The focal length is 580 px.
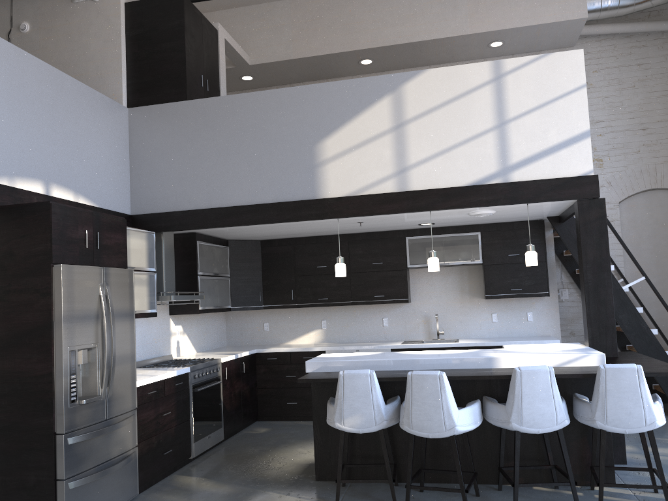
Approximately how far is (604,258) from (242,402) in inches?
163

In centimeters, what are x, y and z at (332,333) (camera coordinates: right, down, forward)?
(-2, 98, 767)

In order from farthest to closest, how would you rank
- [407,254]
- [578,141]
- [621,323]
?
[407,254]
[621,323]
[578,141]

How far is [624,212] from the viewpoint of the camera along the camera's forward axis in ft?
24.3

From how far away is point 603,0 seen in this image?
22.8 ft

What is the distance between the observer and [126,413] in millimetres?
4369

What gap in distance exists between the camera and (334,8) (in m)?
7.47

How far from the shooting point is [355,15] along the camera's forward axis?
7402mm

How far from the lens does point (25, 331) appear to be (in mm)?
3779

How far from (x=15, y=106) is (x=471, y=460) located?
428 centimetres

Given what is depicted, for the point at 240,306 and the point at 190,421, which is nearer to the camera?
the point at 190,421

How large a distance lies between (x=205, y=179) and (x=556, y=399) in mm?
3704

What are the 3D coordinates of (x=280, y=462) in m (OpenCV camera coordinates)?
(-0.48, 1.85, 5.27)

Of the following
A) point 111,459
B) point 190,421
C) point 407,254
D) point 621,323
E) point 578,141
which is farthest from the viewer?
point 407,254

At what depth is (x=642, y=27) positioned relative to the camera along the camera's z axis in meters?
7.20

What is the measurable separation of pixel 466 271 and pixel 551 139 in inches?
104

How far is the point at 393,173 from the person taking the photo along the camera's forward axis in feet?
17.3

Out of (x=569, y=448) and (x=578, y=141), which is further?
(x=578, y=141)

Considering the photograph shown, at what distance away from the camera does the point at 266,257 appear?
24.9ft

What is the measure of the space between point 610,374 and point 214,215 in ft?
12.0

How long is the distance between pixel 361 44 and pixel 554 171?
3.48 m

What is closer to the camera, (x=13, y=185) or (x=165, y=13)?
(x=13, y=185)

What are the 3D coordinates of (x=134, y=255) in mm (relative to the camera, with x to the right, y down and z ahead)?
(-1795, -36, 5211)
